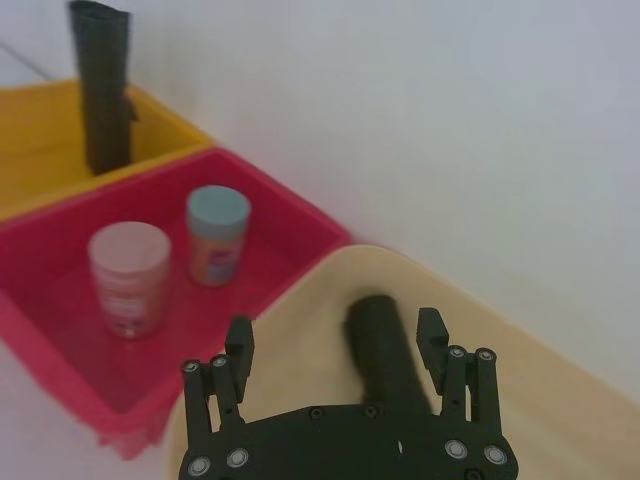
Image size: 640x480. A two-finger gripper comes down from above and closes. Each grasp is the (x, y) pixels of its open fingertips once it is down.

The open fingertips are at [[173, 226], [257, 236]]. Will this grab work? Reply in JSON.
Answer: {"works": true}

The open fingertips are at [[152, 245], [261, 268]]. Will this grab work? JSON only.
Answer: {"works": false, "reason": "slips"}

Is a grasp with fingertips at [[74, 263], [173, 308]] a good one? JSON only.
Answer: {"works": true}

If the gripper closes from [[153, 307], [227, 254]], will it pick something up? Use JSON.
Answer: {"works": false, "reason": "slips"}

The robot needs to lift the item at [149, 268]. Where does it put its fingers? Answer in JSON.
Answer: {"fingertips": [[76, 281], [184, 269]]}

